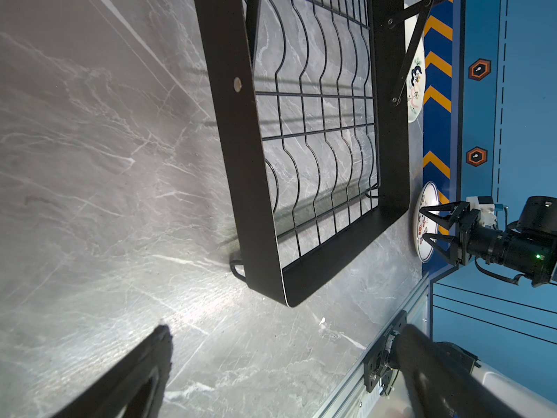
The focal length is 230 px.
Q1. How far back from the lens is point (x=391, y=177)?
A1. 367 mm

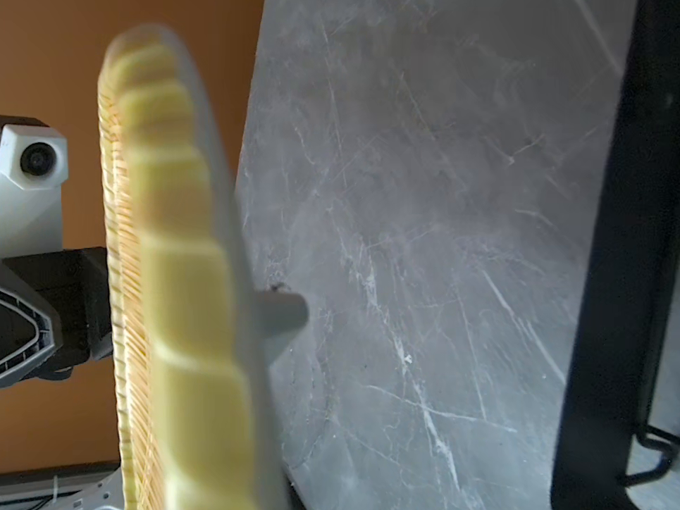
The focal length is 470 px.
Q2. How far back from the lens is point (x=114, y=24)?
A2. 577 mm

